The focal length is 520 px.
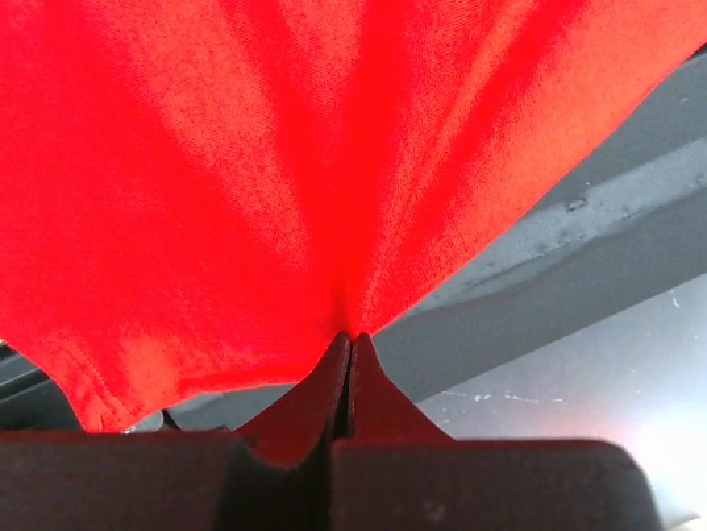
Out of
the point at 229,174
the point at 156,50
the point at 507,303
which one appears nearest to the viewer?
the point at 156,50

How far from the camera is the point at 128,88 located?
0.160 m

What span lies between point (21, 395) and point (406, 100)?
0.636ft

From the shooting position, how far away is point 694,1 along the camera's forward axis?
0.577 ft

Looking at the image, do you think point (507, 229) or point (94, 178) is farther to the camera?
point (507, 229)

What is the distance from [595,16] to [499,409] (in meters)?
0.209

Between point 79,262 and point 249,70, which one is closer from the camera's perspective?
point 249,70

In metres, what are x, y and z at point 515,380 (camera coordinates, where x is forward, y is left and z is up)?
(0.284, -0.091, -0.064)

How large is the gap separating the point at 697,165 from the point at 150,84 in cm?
23.0

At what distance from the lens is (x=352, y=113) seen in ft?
0.563

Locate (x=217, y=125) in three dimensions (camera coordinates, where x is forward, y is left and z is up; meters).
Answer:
(0.168, 0.043, 0.045)

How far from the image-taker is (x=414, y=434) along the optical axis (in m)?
0.077

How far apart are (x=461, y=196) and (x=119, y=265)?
0.127 metres

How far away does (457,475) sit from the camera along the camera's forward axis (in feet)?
0.103

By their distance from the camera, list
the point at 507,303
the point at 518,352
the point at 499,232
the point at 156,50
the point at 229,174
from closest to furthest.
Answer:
the point at 156,50 < the point at 229,174 < the point at 499,232 < the point at 507,303 < the point at 518,352

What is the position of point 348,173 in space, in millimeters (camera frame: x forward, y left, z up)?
(180, 2, 32)

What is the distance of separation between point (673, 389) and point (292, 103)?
0.312 metres

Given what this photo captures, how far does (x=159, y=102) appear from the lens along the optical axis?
162mm

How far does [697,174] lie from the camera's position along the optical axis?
0.232m

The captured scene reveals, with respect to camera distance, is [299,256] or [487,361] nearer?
[299,256]

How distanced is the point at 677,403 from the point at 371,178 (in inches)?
11.72

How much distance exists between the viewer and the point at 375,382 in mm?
103

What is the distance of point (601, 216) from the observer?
0.767 ft
